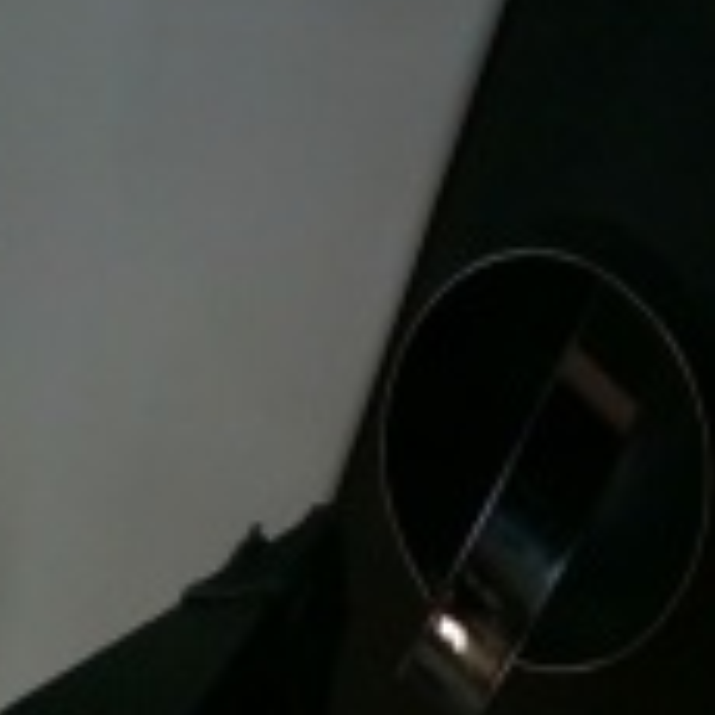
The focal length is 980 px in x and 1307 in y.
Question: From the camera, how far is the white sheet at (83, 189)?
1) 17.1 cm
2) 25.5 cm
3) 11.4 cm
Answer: 2

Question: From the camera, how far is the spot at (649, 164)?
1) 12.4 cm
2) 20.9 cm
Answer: 2

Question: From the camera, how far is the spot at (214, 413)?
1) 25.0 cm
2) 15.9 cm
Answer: 1

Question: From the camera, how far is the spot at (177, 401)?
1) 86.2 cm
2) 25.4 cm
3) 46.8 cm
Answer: 2

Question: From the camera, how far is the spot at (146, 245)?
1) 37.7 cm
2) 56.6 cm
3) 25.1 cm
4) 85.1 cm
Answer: 3

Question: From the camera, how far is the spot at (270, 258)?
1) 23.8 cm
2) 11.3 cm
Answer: 1

